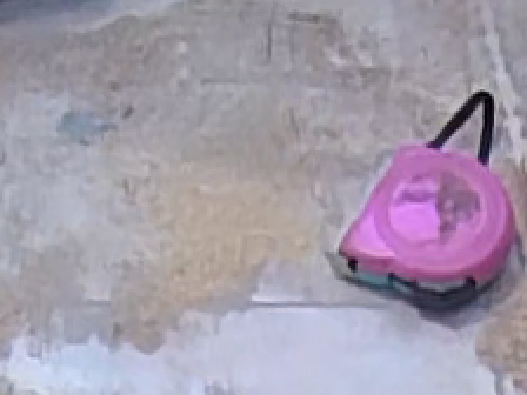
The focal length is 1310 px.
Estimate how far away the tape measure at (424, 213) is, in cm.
70.1
